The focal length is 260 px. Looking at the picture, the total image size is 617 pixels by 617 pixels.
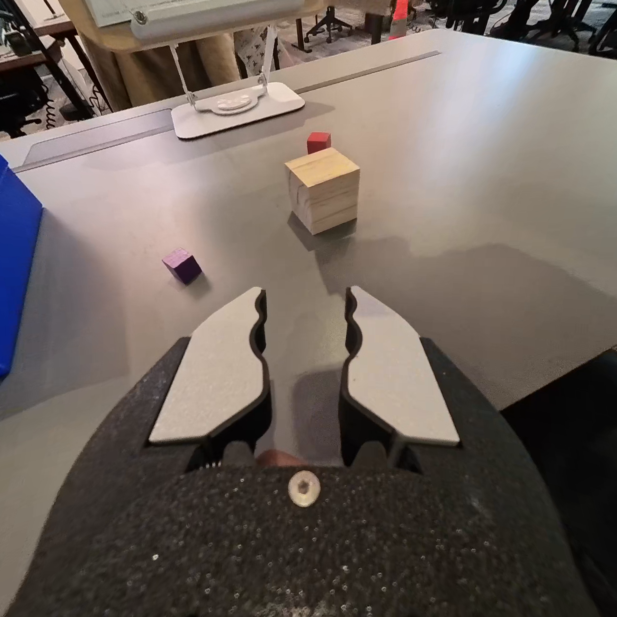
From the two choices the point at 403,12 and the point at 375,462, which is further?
the point at 403,12

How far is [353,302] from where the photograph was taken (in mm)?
113

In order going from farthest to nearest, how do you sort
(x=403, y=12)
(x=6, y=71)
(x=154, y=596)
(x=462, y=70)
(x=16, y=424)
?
(x=6, y=71) → (x=403, y=12) → (x=462, y=70) → (x=16, y=424) → (x=154, y=596)

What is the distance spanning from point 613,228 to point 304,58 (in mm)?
4345

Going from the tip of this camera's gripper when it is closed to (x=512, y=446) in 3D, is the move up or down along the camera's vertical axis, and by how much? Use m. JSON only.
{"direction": "down", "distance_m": 0.042}

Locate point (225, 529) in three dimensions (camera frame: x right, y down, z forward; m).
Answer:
(-0.014, 0.037, 0.044)

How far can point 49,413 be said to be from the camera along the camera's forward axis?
177mm

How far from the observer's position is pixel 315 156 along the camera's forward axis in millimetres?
242

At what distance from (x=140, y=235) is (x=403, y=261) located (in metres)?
0.28

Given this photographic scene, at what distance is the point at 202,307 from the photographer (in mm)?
218

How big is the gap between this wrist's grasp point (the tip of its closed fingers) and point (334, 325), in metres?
0.06

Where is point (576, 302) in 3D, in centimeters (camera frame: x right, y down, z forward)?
(19.2, -0.4, 18.5)

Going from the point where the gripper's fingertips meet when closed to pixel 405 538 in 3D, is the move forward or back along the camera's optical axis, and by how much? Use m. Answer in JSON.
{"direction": "back", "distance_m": 0.100}

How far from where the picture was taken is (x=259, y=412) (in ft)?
0.23

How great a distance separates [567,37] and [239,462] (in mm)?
4604

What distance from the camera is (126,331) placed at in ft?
0.69

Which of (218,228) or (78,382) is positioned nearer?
(78,382)

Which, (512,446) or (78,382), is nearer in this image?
(512,446)

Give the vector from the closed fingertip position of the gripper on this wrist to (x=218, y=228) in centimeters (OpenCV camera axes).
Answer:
(-9.5, -7.6, 13.4)

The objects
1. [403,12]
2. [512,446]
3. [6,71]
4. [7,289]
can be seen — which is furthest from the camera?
[6,71]

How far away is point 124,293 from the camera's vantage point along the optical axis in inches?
9.29

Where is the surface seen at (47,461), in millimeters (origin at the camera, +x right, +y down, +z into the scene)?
(-162, 95, 160)

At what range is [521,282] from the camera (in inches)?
7.86

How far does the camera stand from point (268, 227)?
27.0 centimetres

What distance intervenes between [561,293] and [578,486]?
7.09 inches

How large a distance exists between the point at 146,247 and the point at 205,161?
0.580 feet

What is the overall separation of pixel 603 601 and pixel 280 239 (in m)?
0.38
